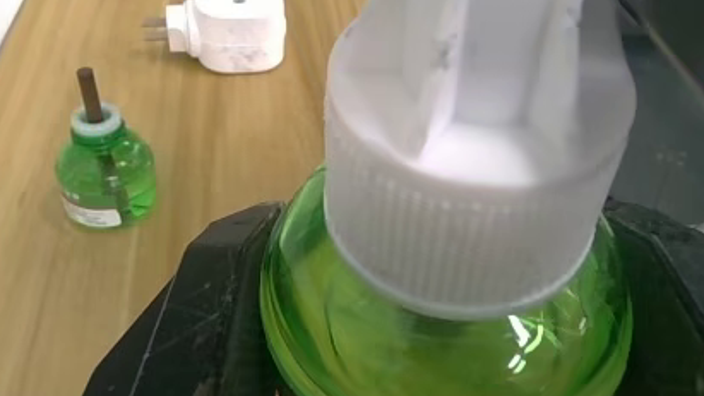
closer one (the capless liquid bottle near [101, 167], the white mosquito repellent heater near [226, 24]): capless liquid bottle
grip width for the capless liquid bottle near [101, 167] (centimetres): 3.6
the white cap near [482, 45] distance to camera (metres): 0.053
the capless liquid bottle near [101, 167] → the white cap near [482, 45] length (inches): 10.1
